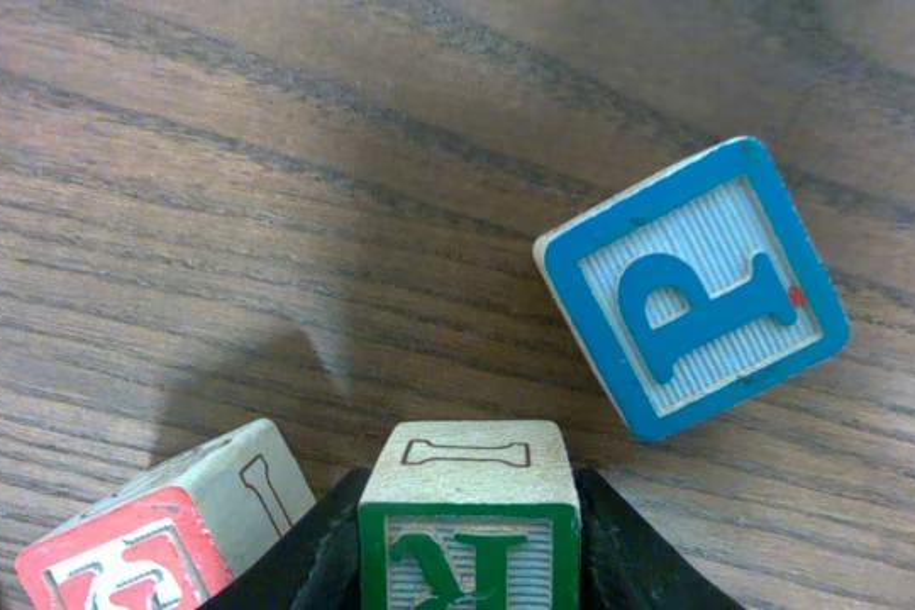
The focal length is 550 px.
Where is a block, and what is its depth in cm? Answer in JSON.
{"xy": [687, 273], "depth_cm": 6.7}
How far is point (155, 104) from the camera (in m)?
0.101
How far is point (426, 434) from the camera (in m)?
0.095
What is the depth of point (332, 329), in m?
0.103
